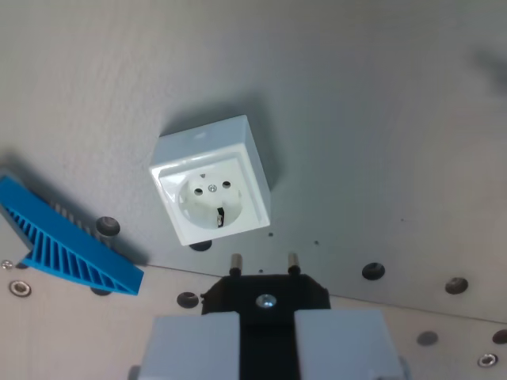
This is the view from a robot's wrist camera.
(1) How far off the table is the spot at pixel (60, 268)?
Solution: roughly 3.3 cm
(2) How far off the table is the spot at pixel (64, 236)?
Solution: roughly 2.7 cm
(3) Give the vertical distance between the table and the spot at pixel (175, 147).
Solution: roughly 2.5 cm
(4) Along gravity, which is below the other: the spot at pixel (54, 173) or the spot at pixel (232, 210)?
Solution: the spot at pixel (54, 173)
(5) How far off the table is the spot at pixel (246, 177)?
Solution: roughly 4.8 cm
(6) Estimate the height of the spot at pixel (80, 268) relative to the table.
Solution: roughly 3.2 cm
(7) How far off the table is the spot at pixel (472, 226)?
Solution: roughly 0.0 cm
